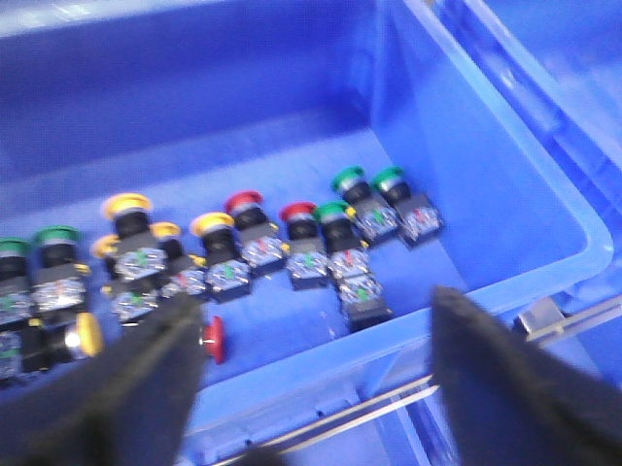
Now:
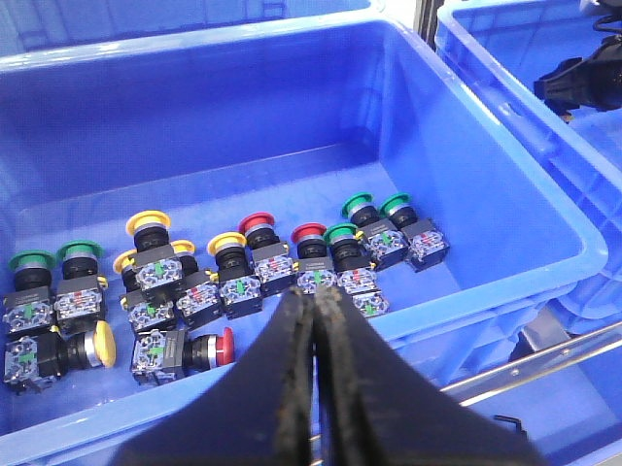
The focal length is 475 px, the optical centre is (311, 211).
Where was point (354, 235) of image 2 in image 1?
[345, 213]
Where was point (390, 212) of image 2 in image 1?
[383, 187]
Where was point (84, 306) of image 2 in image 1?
[65, 297]
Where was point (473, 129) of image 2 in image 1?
[474, 105]
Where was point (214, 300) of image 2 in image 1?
[200, 286]
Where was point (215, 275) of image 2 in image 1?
[200, 259]
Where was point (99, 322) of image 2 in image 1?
[82, 315]
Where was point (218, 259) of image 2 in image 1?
[203, 241]
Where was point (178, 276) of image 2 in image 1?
[161, 265]
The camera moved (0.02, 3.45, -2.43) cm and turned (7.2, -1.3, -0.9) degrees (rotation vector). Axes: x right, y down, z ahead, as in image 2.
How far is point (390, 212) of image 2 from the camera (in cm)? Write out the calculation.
Match in image 1: (383, 187)
Lens distortion: small
Corrected for the turn = (383, 187) rotated by (-7.2, 1.3, 0.9) degrees = (394, 248)
Shift in y = 248 - 212 = 36 px
Pixels from centre = 248 - 211 = 37 px
Depth = (focal length * move down - pixels from centre * move ahead) / shift = (475 * 3.45 - 37 * (-2.43)) / 36 = (1638.75 - (-89.91)) / 36 = 1728.66 / 36 = 48.0 cm
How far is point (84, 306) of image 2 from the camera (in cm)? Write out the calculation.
Match in image 1: (65, 297)
Lens distortion: small
Corrected for the turn = (65, 297) rotated by (-7.2, 1.3, 0.9) degrees = (69, 355)
Shift in y = 355 - 306 = 49 px
Pixels from centre = 355 - 211 = 144 px
Depth = (focal length * move down - pixels from centre * move ahead) / shift = (475 * 3.45 - 144 * (-2.43)) / 49 = (1638.75 - (-349.92)) / 49 = 1988.67 / 49 = 40.6 cm
